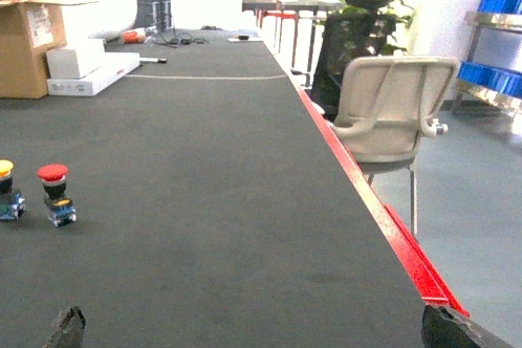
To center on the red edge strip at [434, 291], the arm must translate right.
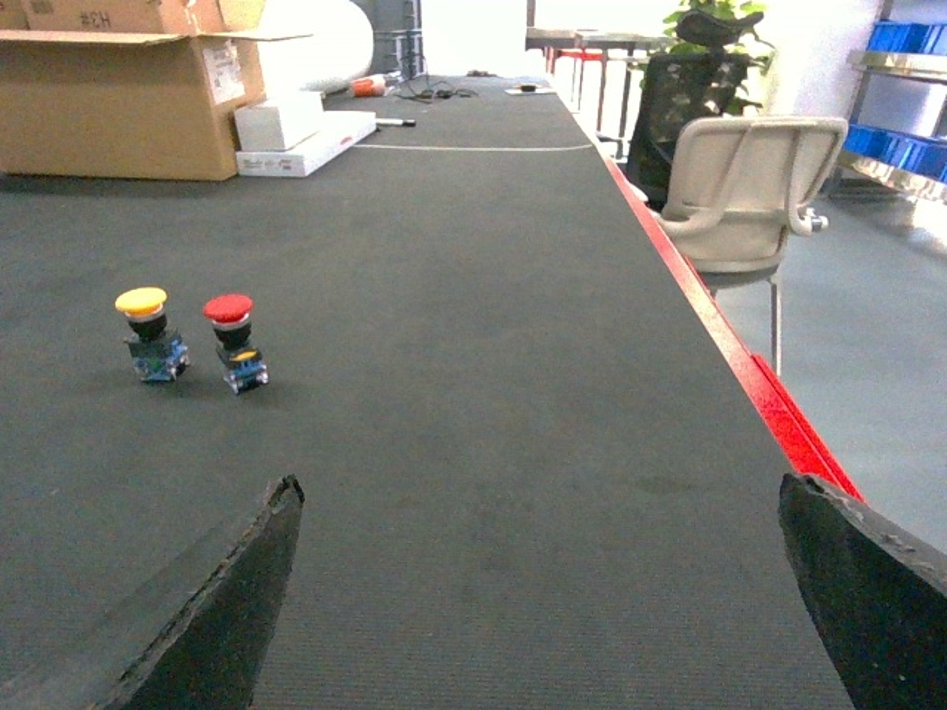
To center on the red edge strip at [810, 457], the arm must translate right.
